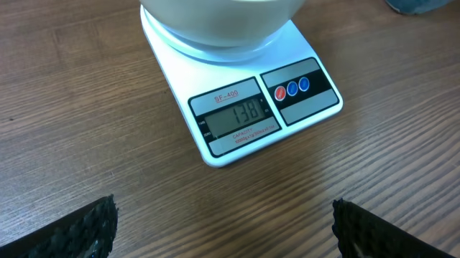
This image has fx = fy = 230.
the scale at column 244, row 107 less than 20 cm from the end effector fingertips yes
